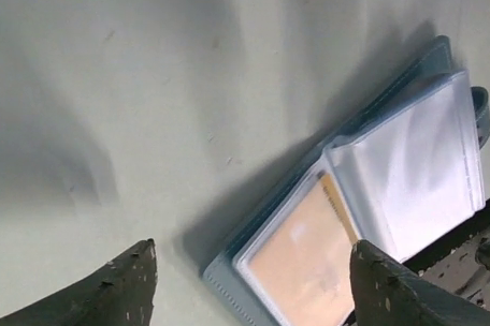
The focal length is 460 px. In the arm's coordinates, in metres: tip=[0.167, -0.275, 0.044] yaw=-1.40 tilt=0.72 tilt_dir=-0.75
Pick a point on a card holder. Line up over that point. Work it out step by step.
Card holder: at (358, 224)
Spot straight below the gripper: (197, 206)
Error right in the image ≈ 0.078 m
Error up in the image ≈ -0.029 m
Image right, in the arm's axes = (cos(yaw), sin(yaw)) = (cos(-1.40), sin(-1.40)) = (0.170, -0.985)
Image up, in the arm's axes = (-sin(yaw), cos(yaw)) = (0.985, 0.170)
Move = error right · image right + error up · image up = 0.078 · (0.170, -0.985) + (-0.029) · (0.985, 0.170) = (-0.015, -0.082) m
New position = tip + move = (0.167, -0.275) + (-0.015, -0.082) = (0.152, -0.357) m
Length of the move = √((-0.015)² + (-0.082)²) = 0.083 m
Already lined up (within 0.02 m)? 0.083 ≥ 0.02, so no
